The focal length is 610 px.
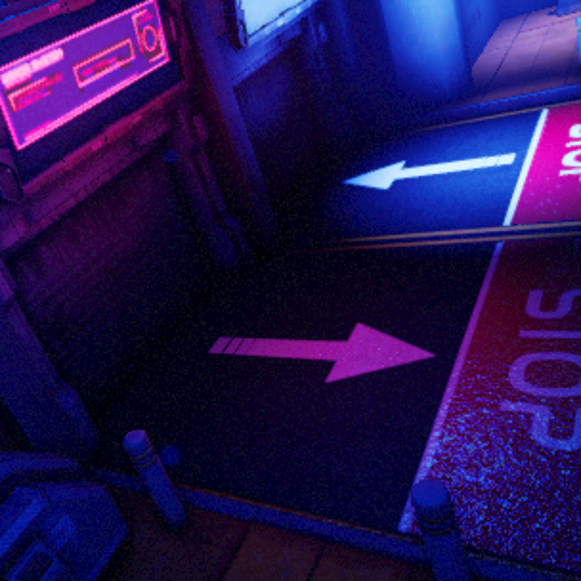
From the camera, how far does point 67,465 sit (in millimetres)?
5317

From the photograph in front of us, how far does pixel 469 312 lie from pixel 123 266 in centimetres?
448

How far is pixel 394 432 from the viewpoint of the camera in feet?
20.5

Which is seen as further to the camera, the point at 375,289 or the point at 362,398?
the point at 375,289

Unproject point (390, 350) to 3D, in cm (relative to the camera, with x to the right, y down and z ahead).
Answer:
(107, 68, 735)

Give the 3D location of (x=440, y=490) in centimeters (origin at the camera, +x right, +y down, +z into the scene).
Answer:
(86, 120, 395)

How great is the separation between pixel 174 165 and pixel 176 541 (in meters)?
5.87

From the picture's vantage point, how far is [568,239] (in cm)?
833

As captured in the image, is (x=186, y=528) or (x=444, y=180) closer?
(x=186, y=528)

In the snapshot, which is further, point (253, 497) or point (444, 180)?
point (444, 180)

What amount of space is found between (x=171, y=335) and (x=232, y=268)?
5.82 ft

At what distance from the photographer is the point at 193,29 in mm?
8521

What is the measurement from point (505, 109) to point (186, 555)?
10.7m

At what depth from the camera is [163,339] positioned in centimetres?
899

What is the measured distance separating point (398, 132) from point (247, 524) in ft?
33.3

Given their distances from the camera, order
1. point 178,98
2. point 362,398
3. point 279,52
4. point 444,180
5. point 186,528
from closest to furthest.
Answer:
point 186,528 < point 362,398 < point 178,98 < point 444,180 < point 279,52

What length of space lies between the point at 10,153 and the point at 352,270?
5145 mm

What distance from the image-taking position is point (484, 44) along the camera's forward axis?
1649 centimetres

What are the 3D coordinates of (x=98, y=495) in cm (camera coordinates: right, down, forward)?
(-164, 174, 499)

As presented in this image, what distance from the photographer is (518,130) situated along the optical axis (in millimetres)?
11750

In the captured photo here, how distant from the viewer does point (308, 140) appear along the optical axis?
13544 millimetres

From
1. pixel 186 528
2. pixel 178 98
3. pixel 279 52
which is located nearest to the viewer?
pixel 186 528

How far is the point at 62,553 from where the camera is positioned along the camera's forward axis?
4617 mm
